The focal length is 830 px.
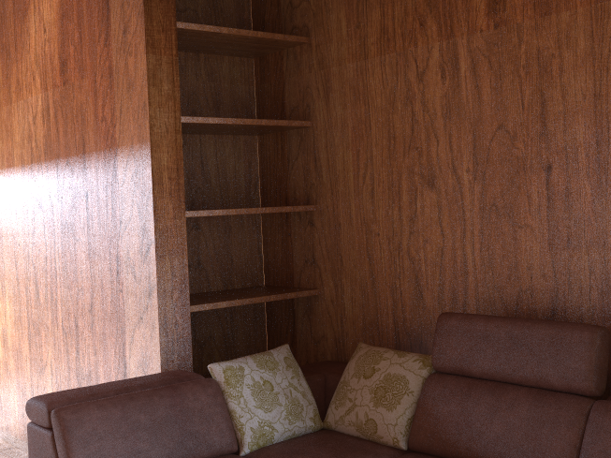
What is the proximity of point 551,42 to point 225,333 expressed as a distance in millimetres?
1991

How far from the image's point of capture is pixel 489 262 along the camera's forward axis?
9.96 ft

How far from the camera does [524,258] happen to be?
2923 millimetres

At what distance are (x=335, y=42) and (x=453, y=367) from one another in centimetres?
152

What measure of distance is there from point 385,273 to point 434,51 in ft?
3.01

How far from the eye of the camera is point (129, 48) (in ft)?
10.8

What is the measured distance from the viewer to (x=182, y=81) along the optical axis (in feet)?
12.4

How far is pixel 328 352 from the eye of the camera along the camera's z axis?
373cm

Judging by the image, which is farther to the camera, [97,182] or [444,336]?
[97,182]

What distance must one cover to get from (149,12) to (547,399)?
2011 millimetres

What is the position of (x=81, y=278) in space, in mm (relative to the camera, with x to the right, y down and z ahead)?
(-1007, 223, 3713)

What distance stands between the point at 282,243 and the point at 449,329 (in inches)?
48.7

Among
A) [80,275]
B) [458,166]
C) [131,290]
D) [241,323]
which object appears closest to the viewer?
[458,166]

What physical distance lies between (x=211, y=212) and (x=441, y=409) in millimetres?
1212

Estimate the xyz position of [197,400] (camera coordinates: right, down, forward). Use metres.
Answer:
(-0.38, 0.60, 2.90)

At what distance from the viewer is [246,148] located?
4010mm

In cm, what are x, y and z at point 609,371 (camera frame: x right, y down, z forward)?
(97, 45, 270)

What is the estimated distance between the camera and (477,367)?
279 cm

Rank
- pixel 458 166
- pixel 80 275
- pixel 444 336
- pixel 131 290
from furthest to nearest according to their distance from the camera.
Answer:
1. pixel 80 275
2. pixel 131 290
3. pixel 458 166
4. pixel 444 336

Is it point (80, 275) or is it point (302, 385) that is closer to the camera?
point (302, 385)

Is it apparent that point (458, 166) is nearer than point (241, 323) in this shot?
Yes

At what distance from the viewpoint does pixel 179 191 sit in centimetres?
327

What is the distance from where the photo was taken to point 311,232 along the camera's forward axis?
12.4ft
